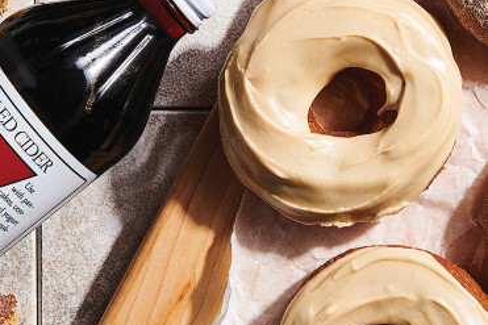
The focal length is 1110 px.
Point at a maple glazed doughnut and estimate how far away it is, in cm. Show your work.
Position in the image: (305, 70)
Endpoints: (255, 191), (424, 9)
Apparent size = √((424 - 255)² + (191 - 9)²) = 248 px
Physical size ≈ 8.8 cm
Depth = focal length · physical size / apparent size = 1110 · 8.8 / 248 = 39.4 cm
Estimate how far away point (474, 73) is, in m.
0.420
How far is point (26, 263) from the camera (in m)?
0.446
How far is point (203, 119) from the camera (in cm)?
44.4
